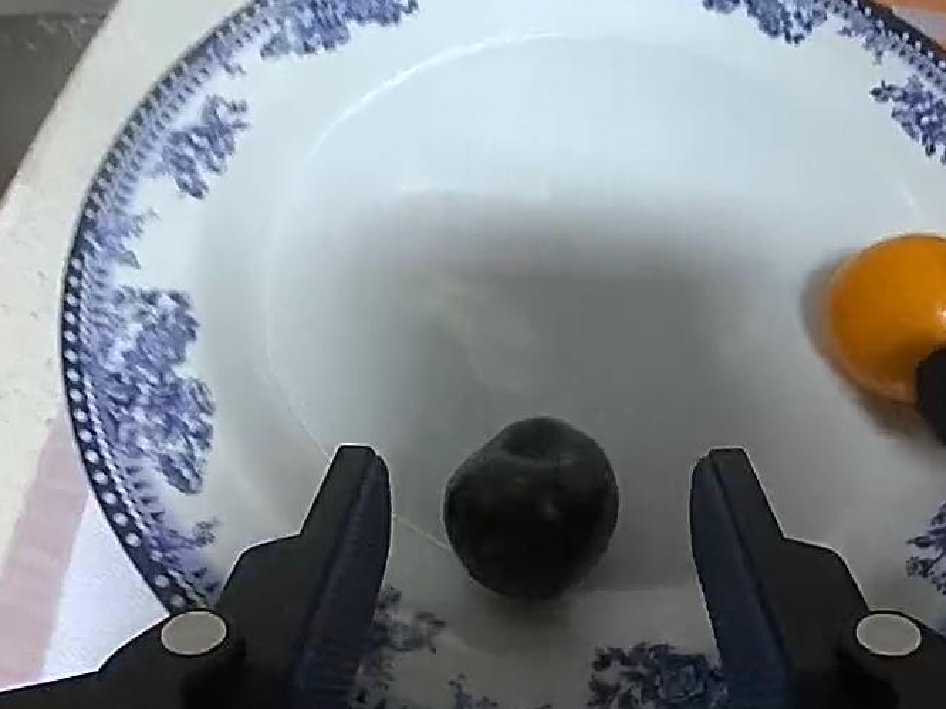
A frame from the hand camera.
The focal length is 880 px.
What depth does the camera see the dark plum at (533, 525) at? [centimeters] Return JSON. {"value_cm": 11.7}
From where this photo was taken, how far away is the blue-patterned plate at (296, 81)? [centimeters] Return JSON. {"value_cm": 19.7}
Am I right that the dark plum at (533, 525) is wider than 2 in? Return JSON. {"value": false}
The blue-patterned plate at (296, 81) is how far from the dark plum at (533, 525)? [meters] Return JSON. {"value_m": 0.125}
